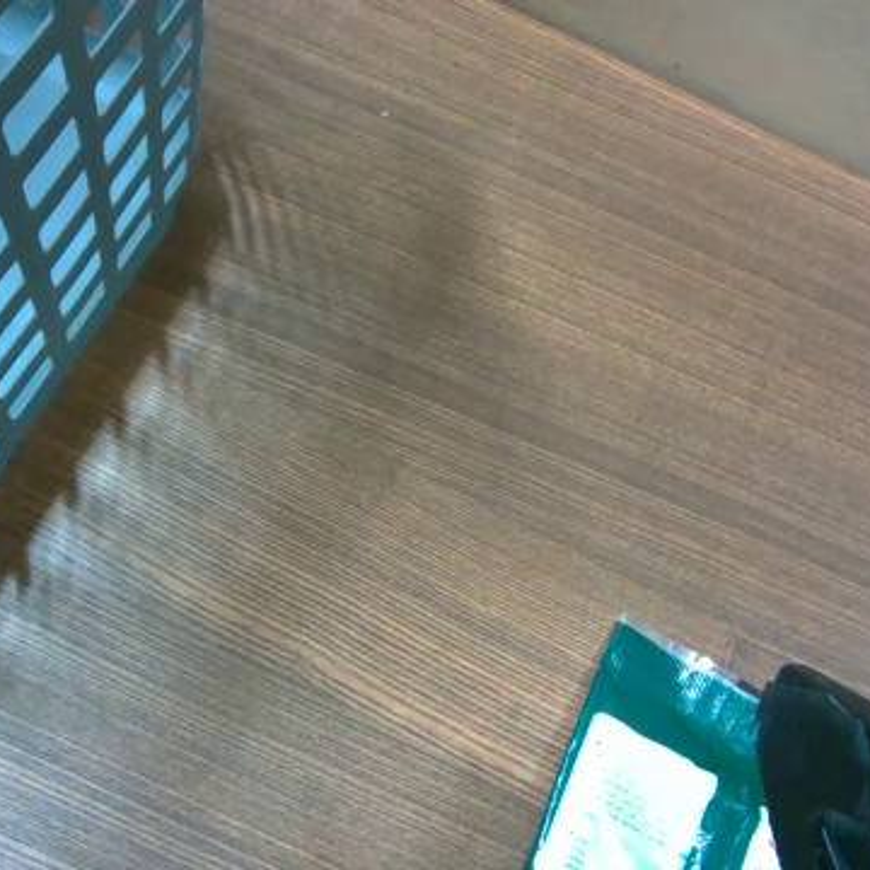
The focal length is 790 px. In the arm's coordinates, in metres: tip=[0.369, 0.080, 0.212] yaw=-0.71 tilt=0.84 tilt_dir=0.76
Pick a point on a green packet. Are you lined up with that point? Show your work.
Green packet: pixel (656, 808)
Going straight down, the gripper lands at: (292, 734)
Offset right in the picture ≈ 0.140 m
Offset up in the picture ≈ -0.026 m
Picture right, in the arm's axes = (cos(yaw), sin(yaw)) = (cos(-0.71), sin(-0.71)) = (0.758, -0.652)
Picture up, in the arm's axes = (-sin(yaw), cos(yaw)) = (0.652, 0.758)
Move = offset right × picture right + offset up × picture up = 0.140 × (0.758, -0.652) + (-0.026) × (0.652, 0.758) = (0.089, -0.111) m
New position = tip + move = (0.369, 0.080) + (0.089, -0.111) = (0.458, -0.031) m
Length of the move = √(0.089² + (-0.111)²) = 0.142 m
Lined up (within 0.02 m)? 0.142 ≥ 0.02, so no
